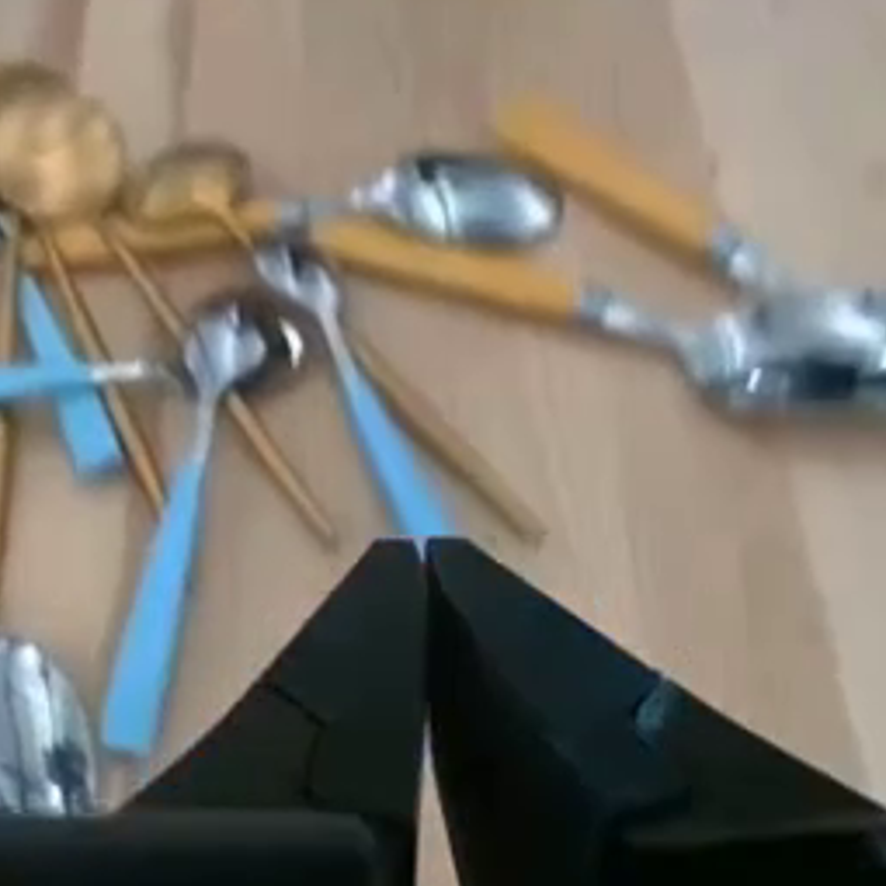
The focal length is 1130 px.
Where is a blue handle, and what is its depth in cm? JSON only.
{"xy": [158, 602], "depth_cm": 31.7}
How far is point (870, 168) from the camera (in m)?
0.372
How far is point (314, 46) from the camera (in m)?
0.445
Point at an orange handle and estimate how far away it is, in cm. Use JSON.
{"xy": [547, 137], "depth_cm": 39.2}
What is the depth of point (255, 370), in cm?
35.7
